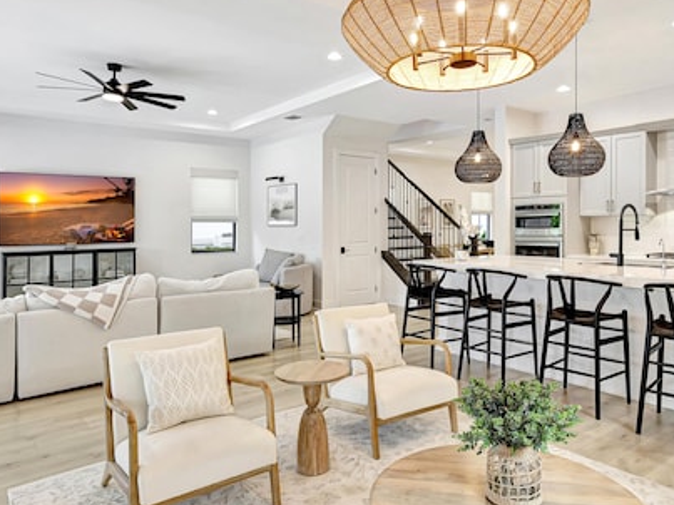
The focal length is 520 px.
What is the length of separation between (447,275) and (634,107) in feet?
10.6

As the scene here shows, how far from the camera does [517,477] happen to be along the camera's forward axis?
5.69 feet

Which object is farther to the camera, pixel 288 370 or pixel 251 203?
pixel 251 203

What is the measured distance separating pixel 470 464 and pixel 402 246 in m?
7.45

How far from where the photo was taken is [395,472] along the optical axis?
2.02 m

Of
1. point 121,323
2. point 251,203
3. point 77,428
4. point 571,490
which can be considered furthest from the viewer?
point 251,203

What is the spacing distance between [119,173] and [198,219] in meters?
1.45

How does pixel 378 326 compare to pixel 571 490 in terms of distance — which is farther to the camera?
pixel 378 326

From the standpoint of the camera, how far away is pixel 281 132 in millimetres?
8716

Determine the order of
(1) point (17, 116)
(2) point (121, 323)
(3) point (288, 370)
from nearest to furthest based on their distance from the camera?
(3) point (288, 370) → (2) point (121, 323) → (1) point (17, 116)

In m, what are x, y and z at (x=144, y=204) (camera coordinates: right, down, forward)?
(-3.14, -0.78, 8.69)

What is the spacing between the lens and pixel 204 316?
503cm

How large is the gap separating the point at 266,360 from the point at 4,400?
2.19 metres

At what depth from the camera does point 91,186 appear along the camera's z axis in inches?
322

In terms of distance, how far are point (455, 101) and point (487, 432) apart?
5530 mm

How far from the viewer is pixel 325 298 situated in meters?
7.98

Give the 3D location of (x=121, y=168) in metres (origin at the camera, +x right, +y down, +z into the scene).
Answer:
(-3.44, -1.35, 8.49)

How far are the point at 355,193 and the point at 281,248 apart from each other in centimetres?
161

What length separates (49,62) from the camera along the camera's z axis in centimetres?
554

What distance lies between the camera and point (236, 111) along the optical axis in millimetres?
7940

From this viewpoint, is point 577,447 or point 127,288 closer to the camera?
point 577,447

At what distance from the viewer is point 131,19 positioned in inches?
172

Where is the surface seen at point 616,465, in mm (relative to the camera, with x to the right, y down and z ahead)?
(1589, 1212, 2921)
